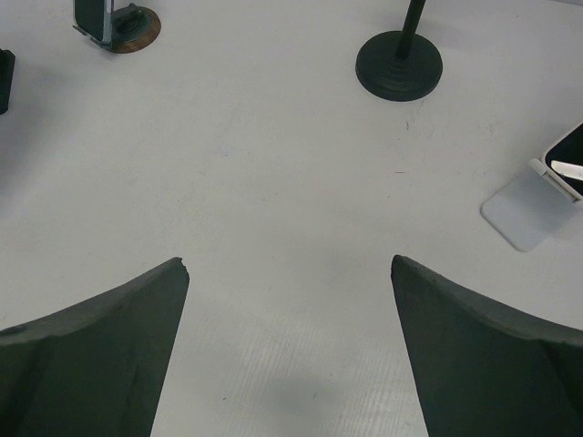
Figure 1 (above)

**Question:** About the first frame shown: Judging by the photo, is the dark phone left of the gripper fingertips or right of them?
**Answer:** Right.

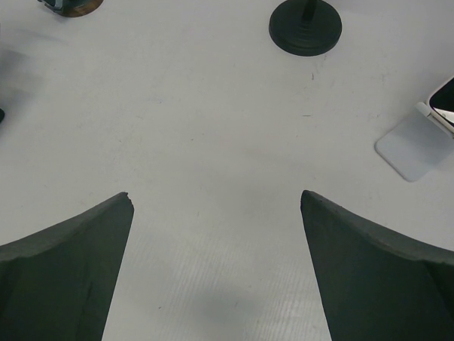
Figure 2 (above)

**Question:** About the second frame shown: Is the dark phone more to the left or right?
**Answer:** Right.

